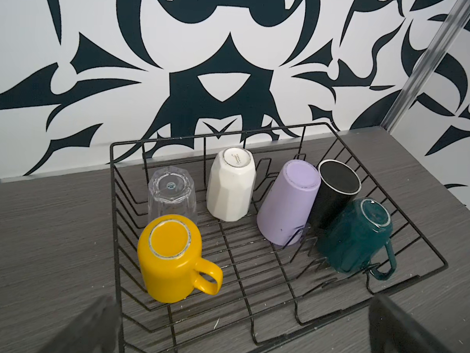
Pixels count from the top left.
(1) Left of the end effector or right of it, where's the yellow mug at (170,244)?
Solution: Left.
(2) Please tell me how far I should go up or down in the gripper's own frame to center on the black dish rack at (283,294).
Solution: Down by 281 millimeters.
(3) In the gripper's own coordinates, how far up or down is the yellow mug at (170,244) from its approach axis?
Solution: Down by 135 millimeters.
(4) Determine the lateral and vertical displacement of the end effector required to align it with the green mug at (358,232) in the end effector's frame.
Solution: Right by 179 millimeters, down by 170 millimeters.
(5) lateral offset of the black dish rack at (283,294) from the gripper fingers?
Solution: Right by 75 millimeters.
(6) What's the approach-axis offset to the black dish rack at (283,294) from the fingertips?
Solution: 228 millimeters.
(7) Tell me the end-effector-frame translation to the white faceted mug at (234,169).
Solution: Left by 5 millimeters, down by 99 millimeters, forward by 293 millimeters.
